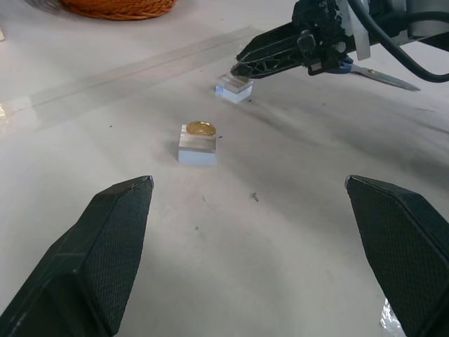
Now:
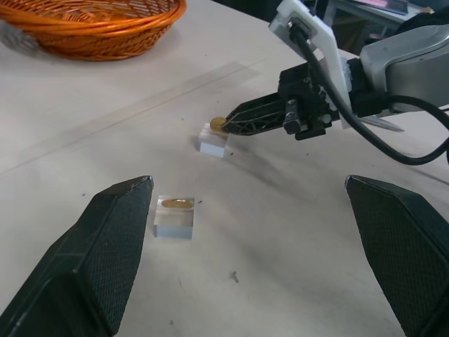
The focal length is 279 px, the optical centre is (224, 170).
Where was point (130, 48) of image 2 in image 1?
[148, 7]
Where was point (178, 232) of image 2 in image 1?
[200, 159]
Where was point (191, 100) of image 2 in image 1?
[209, 56]
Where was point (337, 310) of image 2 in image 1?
[352, 228]
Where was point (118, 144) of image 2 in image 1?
[140, 89]
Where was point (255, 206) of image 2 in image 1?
[272, 143]
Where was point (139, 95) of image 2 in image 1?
[158, 49]
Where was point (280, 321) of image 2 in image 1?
[298, 234]
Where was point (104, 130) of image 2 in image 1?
[127, 76]
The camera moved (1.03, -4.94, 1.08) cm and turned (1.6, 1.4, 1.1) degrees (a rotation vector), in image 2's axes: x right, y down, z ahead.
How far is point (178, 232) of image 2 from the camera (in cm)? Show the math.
Match in image 1: (200, 159)
Lens distortion: small
With the camera's turn undone = (200, 159) rotated by (-1.6, -1.4, -1.1) degrees = (193, 167)
Disparity in y = 167 - 232 = -65 px
Pixels from centre = 167 - 170 = -3 px
Depth = (focal length · move down - pixels from centre · move ahead) / disparity = (279 · (-4.94) - (-3) · 1.08) / (-65) = (-1378.26 - (-3.24)) / (-65) = -1375.02 / (-65) = 21.2 cm
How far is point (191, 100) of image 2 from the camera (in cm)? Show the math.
Match in image 1: (209, 56)
Lens distortion: small
With the camera's turn undone = (209, 56) rotated by (-1.6, -1.4, -1.1) degrees = (200, 65)
Disparity in y = 65 - 100 = -35 px
Pixels from centre = 65 - 170 = -105 px
Depth = (focal length · move down - pixels from centre · move ahead) / disparity = (279 · (-4.94) - (-105) · 1.08) / (-35) = (-1378.26 - (-113.4)) / (-35) = -1264.86 / (-35) = 36.1 cm
